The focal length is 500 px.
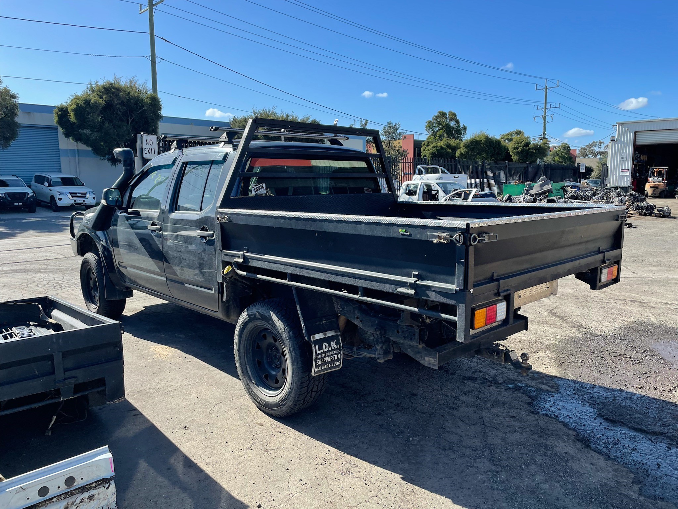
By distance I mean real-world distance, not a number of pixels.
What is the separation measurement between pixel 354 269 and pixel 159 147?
431 cm

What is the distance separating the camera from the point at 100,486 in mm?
2424

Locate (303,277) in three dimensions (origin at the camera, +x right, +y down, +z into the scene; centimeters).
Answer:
(-26, 17, 356)

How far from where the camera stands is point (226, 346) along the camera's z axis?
5621mm

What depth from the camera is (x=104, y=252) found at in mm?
6039

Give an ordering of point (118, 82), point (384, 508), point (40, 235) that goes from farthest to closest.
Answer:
point (118, 82), point (40, 235), point (384, 508)

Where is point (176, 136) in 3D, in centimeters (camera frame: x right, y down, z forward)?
(-187, -135, 569)

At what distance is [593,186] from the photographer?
3453cm

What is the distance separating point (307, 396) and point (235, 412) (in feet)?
2.31

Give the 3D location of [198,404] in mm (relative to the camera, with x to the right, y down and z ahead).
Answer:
(-1184, 1262, 4172)

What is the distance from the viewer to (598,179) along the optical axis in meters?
48.1

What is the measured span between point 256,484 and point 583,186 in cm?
3765

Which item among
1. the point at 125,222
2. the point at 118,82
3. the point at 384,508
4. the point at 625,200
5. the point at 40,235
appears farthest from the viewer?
the point at 118,82

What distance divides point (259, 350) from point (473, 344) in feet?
5.80

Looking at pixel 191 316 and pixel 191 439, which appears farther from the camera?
pixel 191 316

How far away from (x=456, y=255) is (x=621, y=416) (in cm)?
244

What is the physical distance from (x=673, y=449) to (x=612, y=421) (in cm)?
46

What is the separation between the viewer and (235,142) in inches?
182

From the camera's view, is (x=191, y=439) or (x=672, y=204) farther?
(x=672, y=204)

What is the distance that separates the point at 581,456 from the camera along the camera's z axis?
3.36 meters

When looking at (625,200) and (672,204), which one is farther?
(672,204)

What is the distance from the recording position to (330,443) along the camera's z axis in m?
3.58

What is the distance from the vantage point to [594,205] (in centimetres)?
424
